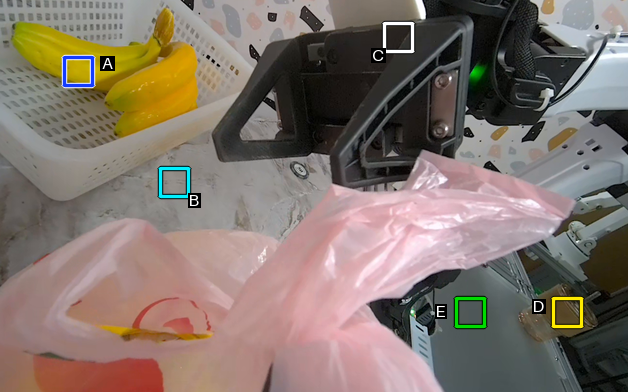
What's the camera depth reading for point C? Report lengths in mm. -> around 156 mm
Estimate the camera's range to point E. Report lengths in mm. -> around 663 mm
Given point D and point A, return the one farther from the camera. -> point D
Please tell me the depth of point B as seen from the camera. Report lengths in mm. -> around 412 mm
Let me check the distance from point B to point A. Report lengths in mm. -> around 171 mm
